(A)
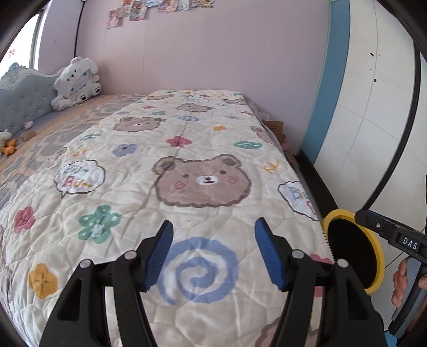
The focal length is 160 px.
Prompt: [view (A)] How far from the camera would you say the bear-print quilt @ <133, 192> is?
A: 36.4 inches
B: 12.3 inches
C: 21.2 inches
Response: B

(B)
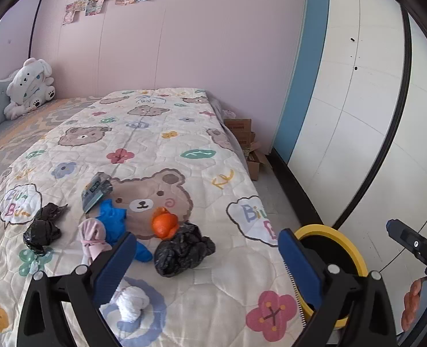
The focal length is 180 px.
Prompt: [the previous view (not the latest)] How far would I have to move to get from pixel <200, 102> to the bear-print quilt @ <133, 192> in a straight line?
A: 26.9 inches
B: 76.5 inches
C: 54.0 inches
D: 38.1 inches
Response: D

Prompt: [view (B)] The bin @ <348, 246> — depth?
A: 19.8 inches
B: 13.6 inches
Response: B

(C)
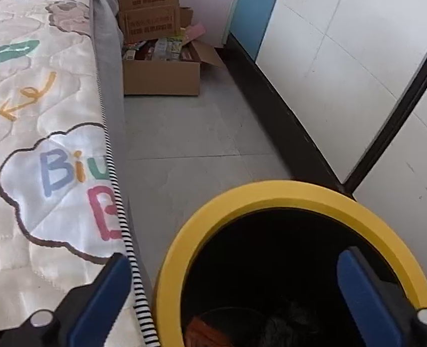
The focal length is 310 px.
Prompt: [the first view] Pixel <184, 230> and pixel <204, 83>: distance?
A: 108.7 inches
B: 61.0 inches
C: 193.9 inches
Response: B

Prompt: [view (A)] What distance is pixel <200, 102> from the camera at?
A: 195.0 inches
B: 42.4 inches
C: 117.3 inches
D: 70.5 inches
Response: B

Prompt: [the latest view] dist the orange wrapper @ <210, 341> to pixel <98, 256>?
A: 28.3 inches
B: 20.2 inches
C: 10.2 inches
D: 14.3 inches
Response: C

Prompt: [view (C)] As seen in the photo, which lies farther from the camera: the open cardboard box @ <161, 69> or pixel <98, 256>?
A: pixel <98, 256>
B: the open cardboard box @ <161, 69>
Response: B

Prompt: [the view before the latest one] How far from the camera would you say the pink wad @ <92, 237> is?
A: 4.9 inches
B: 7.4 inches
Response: B

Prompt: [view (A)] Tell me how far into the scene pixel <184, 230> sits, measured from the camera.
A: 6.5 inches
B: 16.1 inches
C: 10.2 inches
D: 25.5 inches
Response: C

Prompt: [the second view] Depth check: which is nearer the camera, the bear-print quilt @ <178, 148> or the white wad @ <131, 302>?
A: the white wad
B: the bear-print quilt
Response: A

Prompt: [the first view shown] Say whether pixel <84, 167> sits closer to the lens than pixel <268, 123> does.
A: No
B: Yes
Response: B

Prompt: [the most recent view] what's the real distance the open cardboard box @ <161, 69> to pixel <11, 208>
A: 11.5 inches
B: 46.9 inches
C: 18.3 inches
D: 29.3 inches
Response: B

